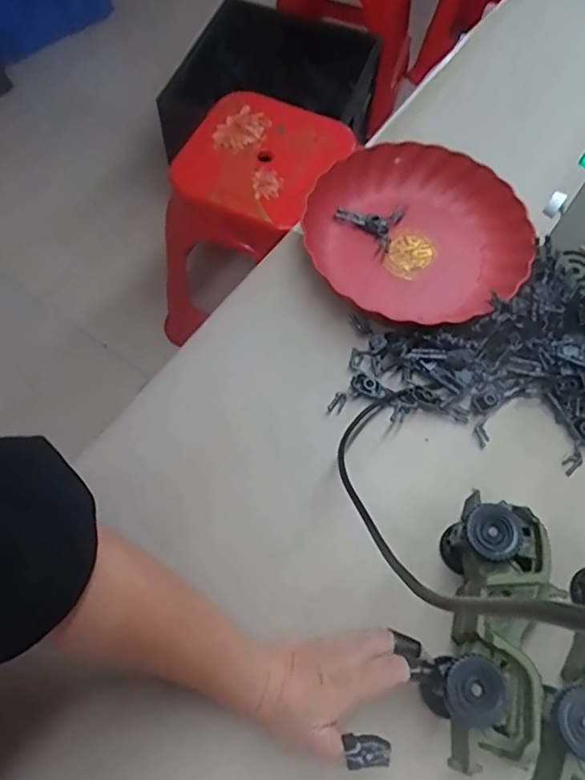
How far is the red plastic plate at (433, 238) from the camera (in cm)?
63.4
